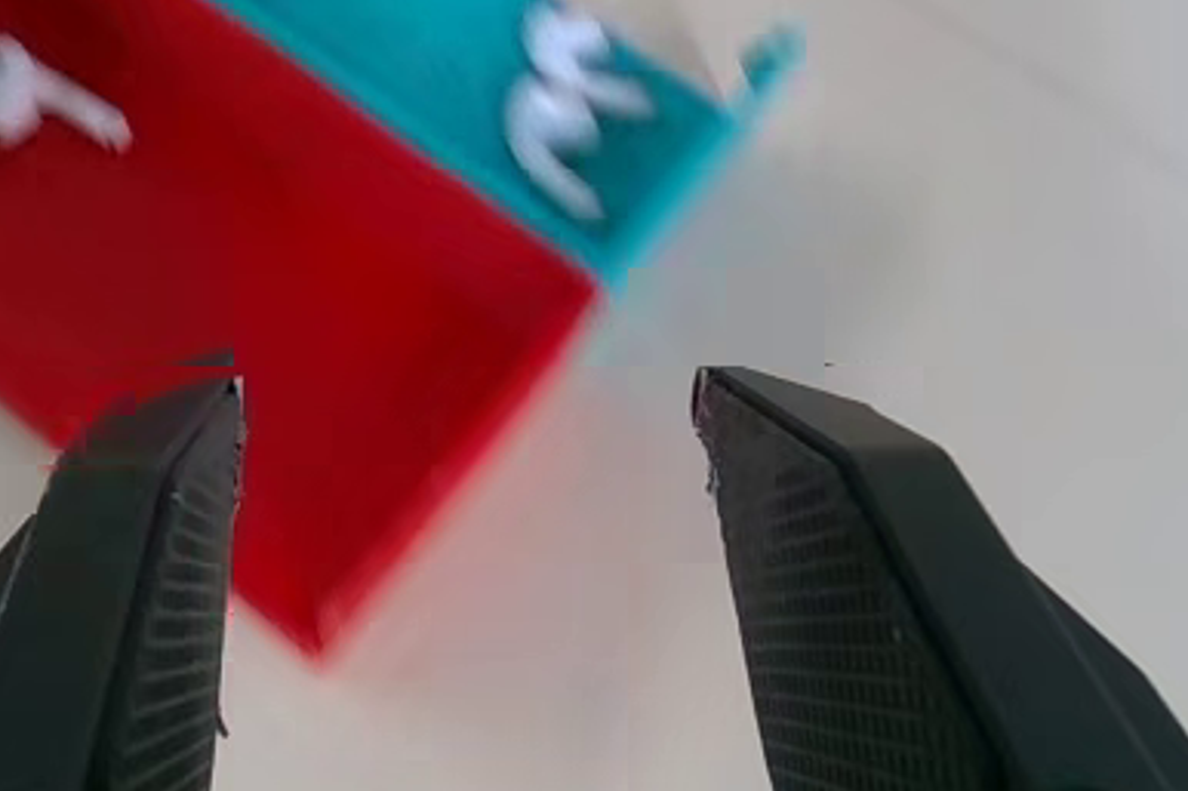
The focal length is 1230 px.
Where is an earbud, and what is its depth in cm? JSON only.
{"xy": [10, 87], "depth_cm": 23.6}
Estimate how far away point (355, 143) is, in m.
0.23
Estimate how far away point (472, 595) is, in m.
0.21
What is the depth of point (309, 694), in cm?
19.9
